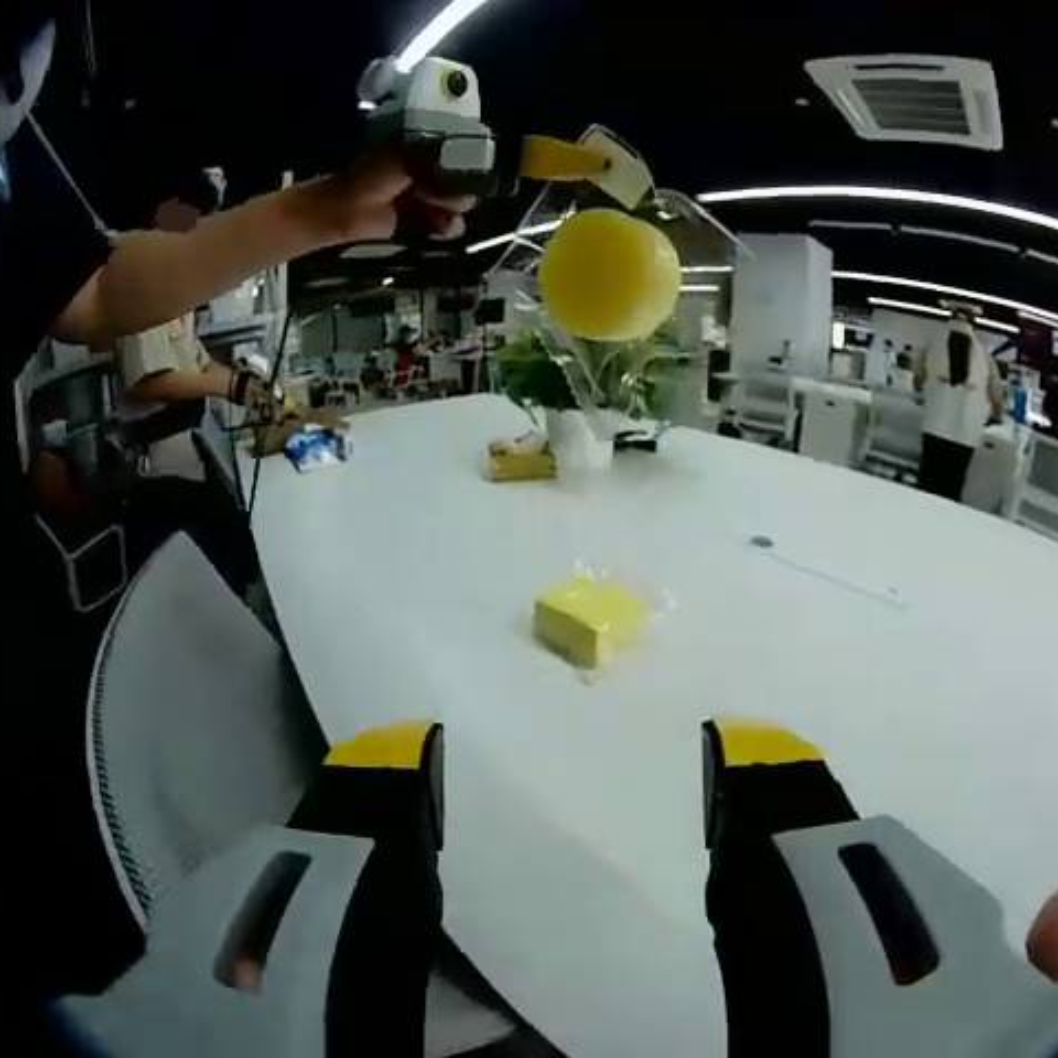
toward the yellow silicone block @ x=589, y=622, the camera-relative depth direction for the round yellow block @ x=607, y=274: farther
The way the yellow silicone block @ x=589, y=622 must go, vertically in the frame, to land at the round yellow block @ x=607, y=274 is up.
